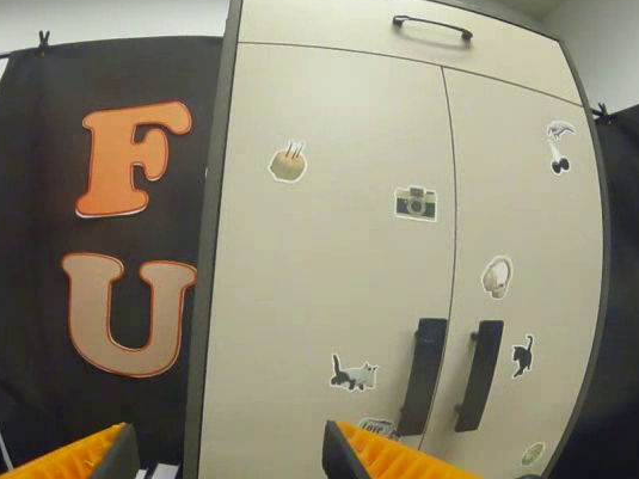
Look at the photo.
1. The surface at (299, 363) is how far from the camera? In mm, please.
351
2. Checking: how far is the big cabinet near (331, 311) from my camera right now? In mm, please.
361
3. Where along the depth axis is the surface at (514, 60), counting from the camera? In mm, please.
462
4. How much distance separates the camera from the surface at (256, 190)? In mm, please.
369
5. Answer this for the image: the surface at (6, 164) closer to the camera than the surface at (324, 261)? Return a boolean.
false
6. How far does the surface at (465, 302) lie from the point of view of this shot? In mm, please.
378
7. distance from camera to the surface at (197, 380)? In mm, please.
342
